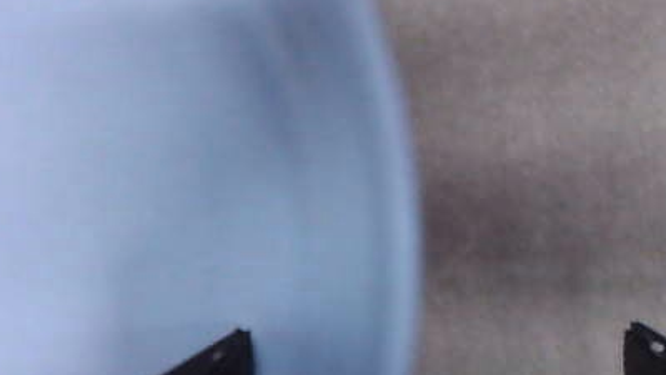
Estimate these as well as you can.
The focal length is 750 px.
The lateral offset of the blue plate seen at 95,167 from the gripper fingertips is 74 mm to the left.
In the pointing direction, the distance still to close between the jaws and the blue plate seen at 95,167 is 41 mm.
On the wrist cam picture, the blue plate seen at 95,167 is away from where the fingers aim, vertically, by 21 mm up.
